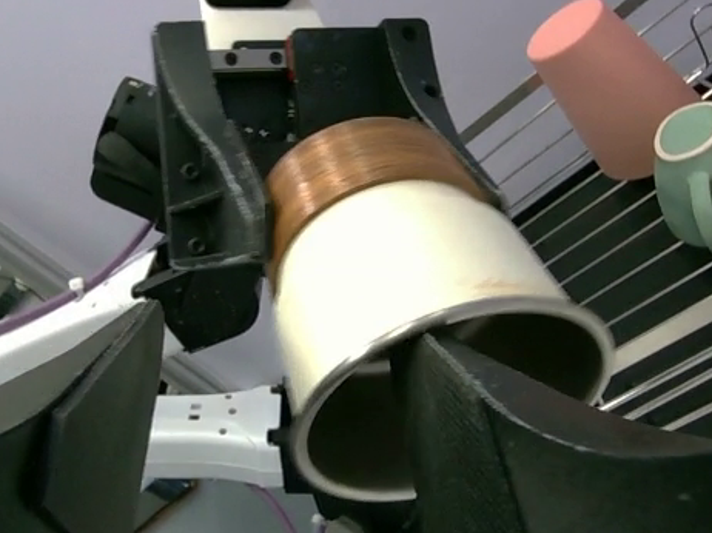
To push the teal mug toward the gripper, which side of it should your hand go on, right or left, as seen from the camera?
Answer: right
Compared with panning right, does panning the camera left carry less or more chance of the teal mug blocking the middle of the view?
Answer: less
If the camera turned away from the dish rack at (x=677, y=361) by mistake, from which edge of the view would the dish rack at (x=677, y=361) leave, right or left?
Answer: right
